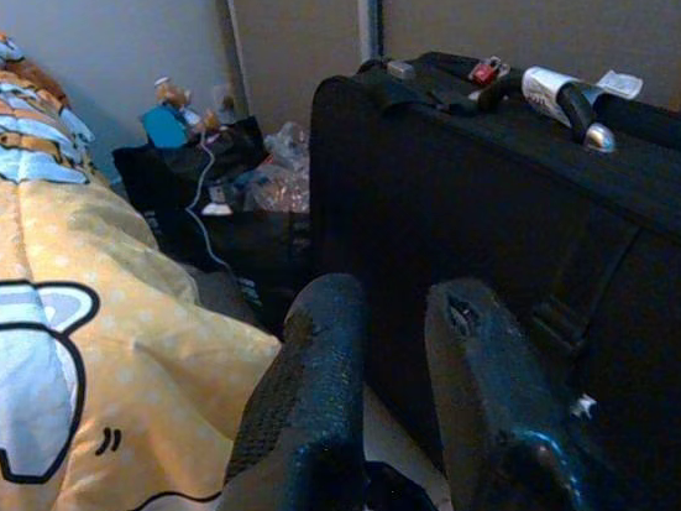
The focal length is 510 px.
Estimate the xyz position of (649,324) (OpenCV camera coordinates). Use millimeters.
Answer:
(247, 55, 392)

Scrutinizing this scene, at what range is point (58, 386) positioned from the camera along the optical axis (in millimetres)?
340

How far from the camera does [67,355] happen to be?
1.138ft

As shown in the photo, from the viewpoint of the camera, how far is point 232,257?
3.390 feet

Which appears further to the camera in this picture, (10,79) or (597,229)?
(10,79)

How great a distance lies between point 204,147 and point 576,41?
88.0 centimetres

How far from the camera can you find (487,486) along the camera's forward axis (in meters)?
0.061

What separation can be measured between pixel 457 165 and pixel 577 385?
0.822 ft

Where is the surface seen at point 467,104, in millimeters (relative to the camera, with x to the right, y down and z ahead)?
(148, -176, 583)

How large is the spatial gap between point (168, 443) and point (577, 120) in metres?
0.471

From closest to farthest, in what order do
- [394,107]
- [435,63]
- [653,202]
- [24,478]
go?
[24,478] < [653,202] < [394,107] < [435,63]

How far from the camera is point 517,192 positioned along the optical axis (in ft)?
1.560

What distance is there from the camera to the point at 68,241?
40.9 centimetres

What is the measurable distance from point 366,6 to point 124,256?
73.7 cm

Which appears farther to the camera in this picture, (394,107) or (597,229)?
(394,107)

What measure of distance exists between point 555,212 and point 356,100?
12.59 inches

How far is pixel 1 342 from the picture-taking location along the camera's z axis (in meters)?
0.336

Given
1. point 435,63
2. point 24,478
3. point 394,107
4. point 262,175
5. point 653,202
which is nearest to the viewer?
point 24,478

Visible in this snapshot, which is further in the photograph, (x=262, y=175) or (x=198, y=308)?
(x=262, y=175)

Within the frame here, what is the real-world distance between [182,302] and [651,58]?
587 mm

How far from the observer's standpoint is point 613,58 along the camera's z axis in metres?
0.620

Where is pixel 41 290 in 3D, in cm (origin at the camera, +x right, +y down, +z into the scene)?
(-21.6, 2.5, 36.7)

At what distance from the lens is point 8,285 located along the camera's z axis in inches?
14.35
